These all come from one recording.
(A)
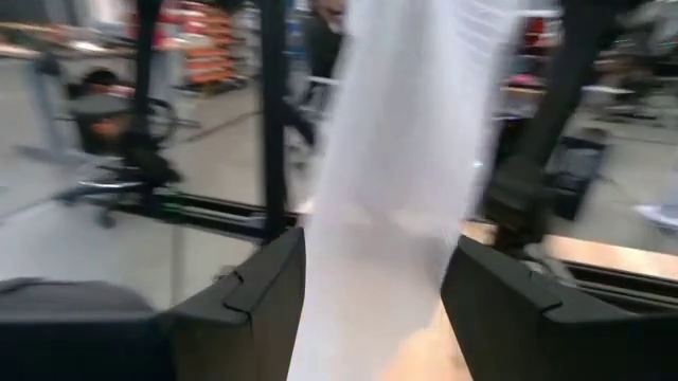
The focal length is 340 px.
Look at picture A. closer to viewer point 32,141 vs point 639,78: Point 32,141.
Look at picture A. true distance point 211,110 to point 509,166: 387 centimetres.
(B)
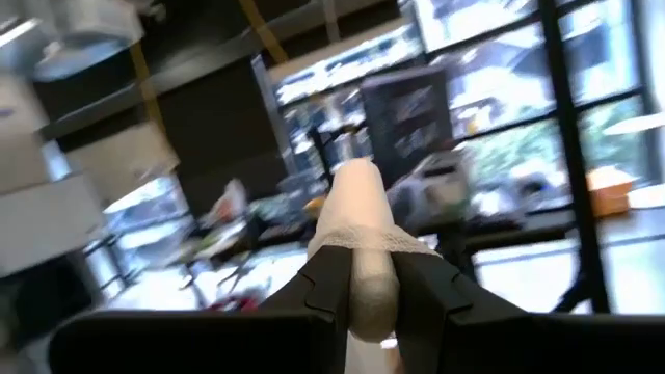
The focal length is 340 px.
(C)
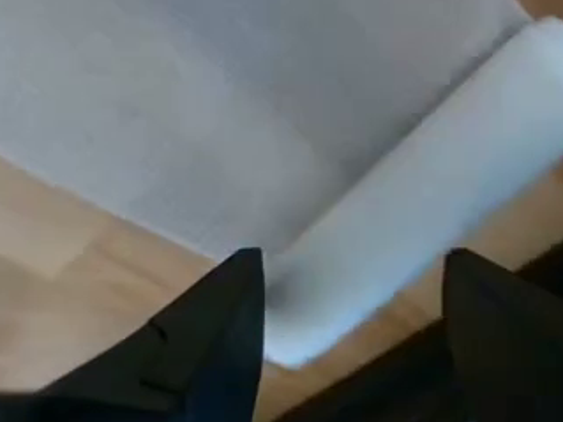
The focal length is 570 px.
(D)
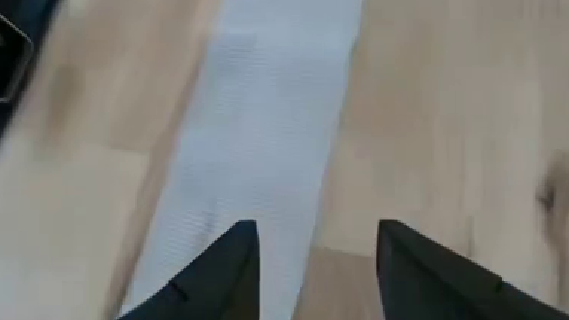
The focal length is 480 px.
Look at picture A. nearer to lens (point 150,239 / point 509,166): Point 509,166.
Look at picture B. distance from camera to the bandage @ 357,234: 10 centimetres.
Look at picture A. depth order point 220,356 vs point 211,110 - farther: Point 211,110.
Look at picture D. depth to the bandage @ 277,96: 23 centimetres.
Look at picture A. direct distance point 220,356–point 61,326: 2 centimetres.
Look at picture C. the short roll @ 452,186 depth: 10 centimetres.
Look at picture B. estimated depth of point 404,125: 114 centimetres.
